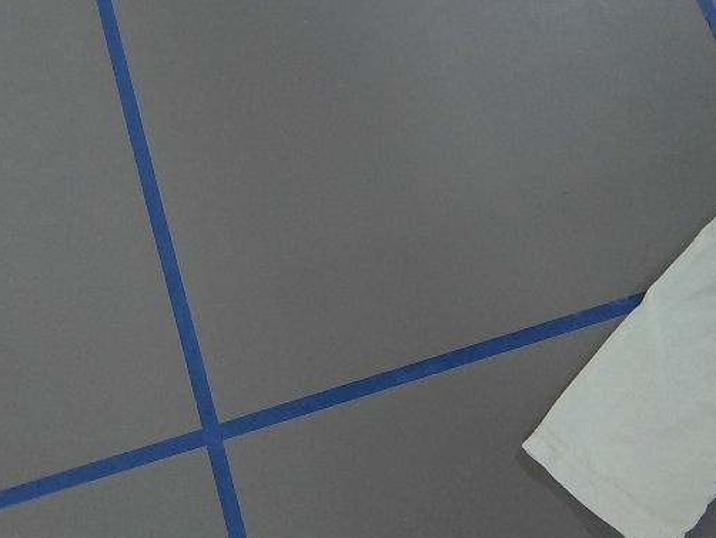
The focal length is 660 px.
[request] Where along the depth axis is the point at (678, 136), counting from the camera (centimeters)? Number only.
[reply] 44
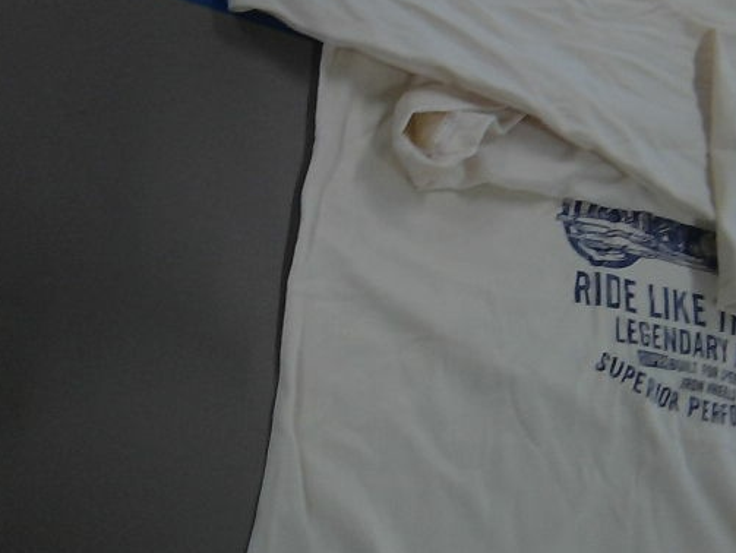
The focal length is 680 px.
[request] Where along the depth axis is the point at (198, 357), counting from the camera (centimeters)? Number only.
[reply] 26
